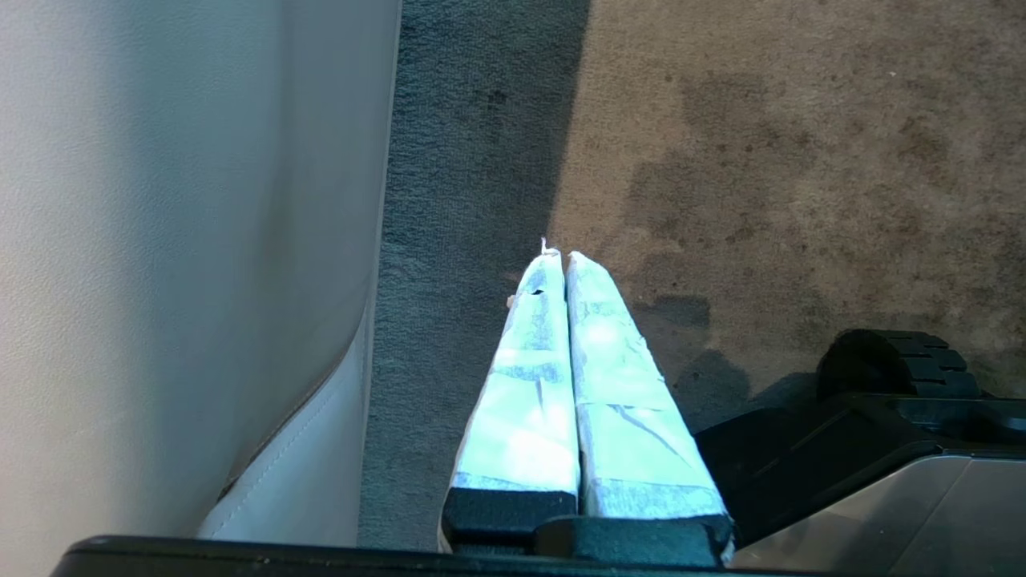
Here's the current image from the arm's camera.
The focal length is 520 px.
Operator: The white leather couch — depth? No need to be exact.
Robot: 12 centimetres
